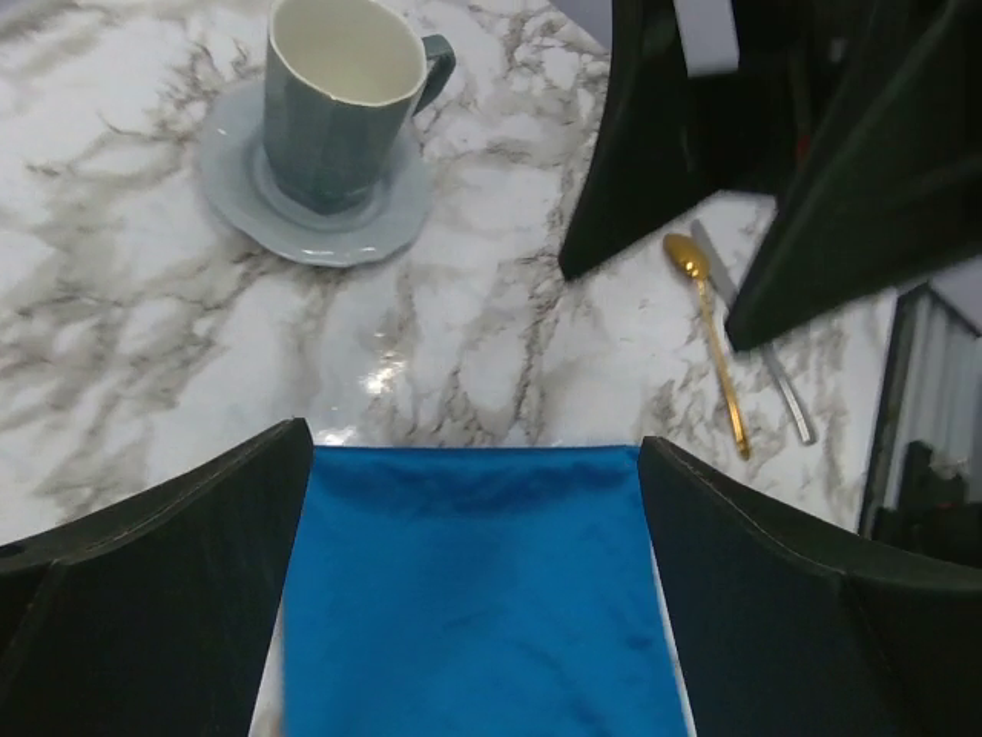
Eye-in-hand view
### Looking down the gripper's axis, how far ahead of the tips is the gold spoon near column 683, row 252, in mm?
340 mm

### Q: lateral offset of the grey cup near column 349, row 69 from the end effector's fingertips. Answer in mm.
left 73 mm

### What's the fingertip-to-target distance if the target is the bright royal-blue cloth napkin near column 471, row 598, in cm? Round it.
23 cm

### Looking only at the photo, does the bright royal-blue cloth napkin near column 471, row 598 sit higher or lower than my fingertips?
lower

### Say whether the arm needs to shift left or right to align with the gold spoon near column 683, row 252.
right

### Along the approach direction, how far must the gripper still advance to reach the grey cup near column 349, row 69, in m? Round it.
0.25 m

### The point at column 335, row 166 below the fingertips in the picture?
no

